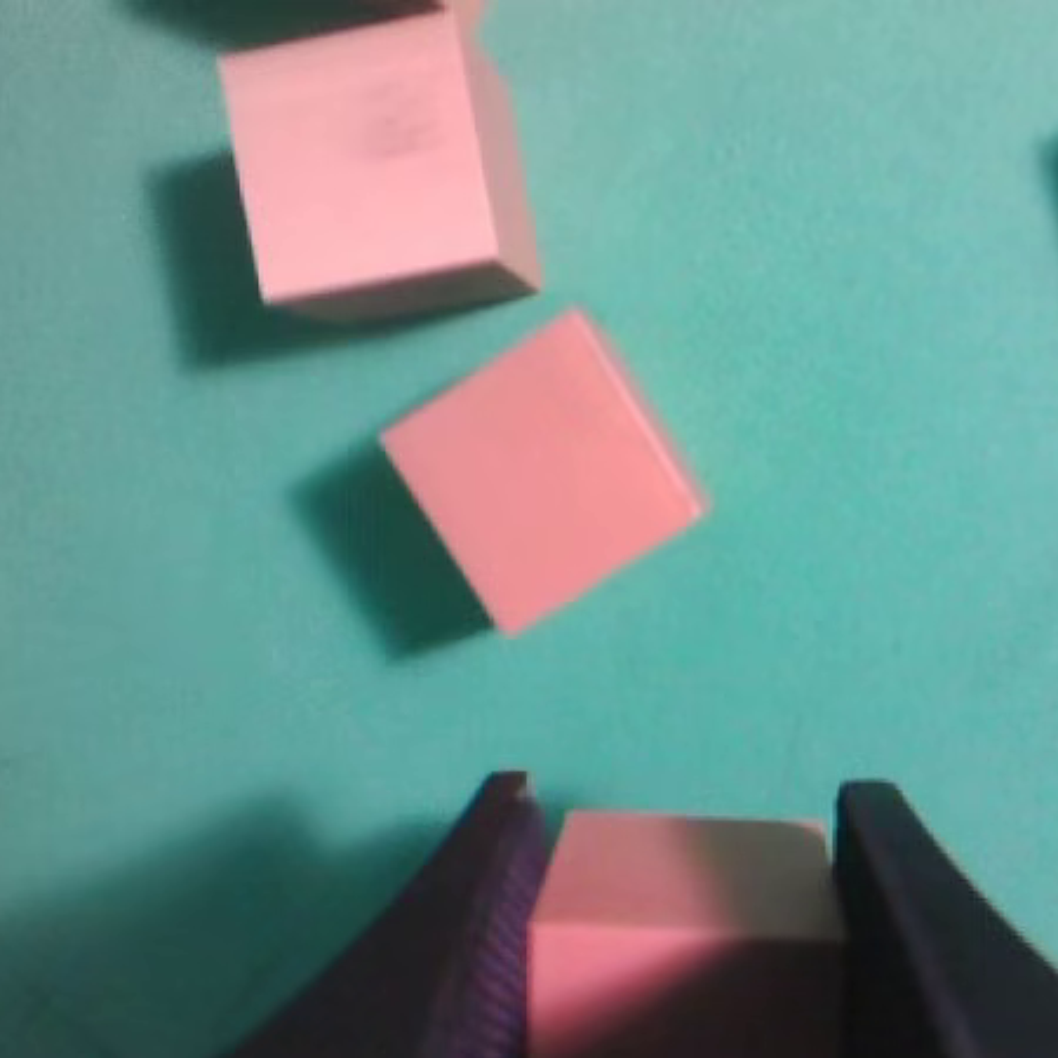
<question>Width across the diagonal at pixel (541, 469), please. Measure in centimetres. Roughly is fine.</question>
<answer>3 centimetres</answer>
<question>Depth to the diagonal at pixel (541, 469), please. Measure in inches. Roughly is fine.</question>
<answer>6 inches</answer>
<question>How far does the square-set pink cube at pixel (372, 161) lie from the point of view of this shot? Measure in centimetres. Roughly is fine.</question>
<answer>14 centimetres</answer>
